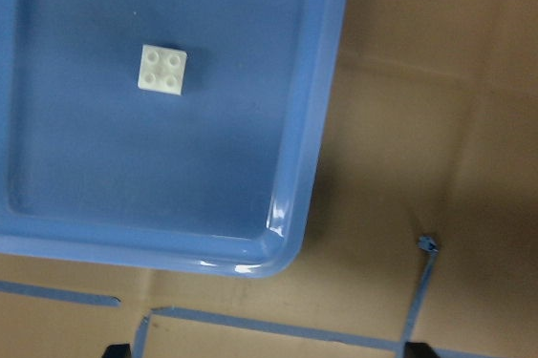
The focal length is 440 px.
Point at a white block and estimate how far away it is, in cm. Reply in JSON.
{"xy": [162, 64], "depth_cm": 35.3}
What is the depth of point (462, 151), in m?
0.41
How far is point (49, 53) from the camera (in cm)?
36.0
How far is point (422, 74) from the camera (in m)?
0.39
